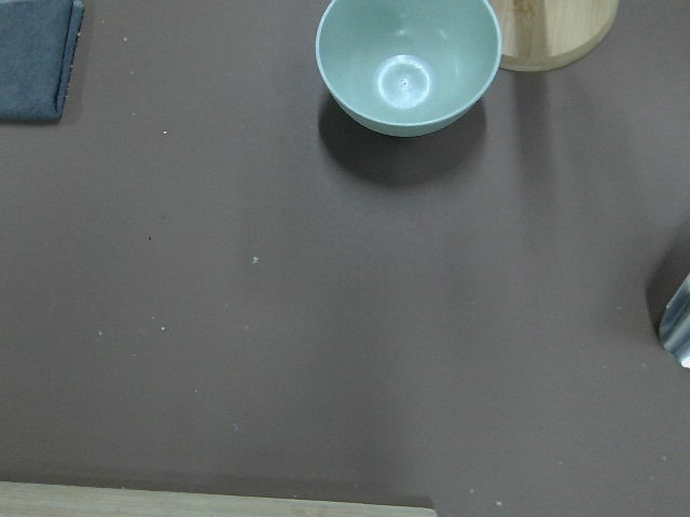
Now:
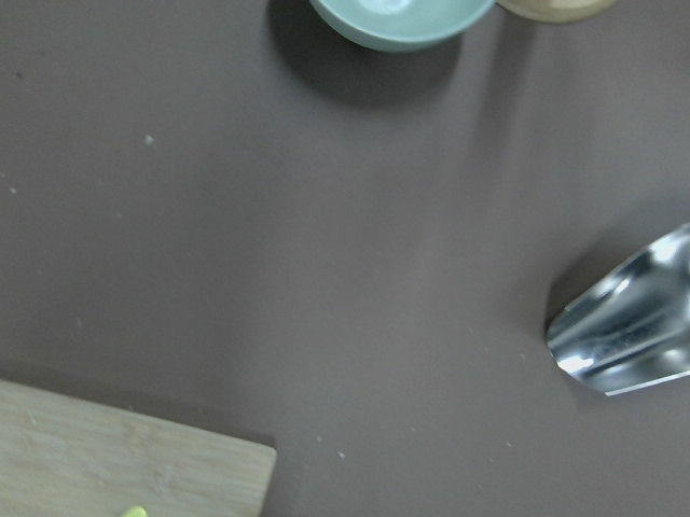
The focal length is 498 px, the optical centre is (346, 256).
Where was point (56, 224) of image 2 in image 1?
[198, 350]
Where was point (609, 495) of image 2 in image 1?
out of view
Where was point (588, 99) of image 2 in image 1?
[613, 117]
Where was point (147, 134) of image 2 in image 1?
[252, 255]
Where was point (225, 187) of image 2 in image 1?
[324, 282]
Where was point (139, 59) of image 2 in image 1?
[233, 202]
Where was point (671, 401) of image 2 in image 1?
out of view
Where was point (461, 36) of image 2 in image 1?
[481, 102]
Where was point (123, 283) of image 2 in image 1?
[261, 385]
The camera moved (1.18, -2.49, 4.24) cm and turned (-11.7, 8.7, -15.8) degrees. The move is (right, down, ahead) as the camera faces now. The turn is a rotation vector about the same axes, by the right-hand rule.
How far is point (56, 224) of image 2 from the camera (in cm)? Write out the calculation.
Same point in image 1: (198, 350)
Lens distortion: small
Corrected for the turn = (198, 350) rotated by (11.7, -8.7, 15.8) degrees = (106, 194)
Shift in x = 106 - 56 = 50 px
Pixels from centre = 106 - 346 = -240 px
Depth = (focal length * move right - pixels from centre * move ahead) / shift = (498 * 1.18 - (-240) * 4.24) / 50 = (587.64 - (-1017.6)) / 50 = 1605.24 / 50 = 32.1 cm
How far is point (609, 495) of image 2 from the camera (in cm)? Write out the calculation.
Same point in image 1: out of view, so can't triangulate
Depth by eye ~ 35.8 cm
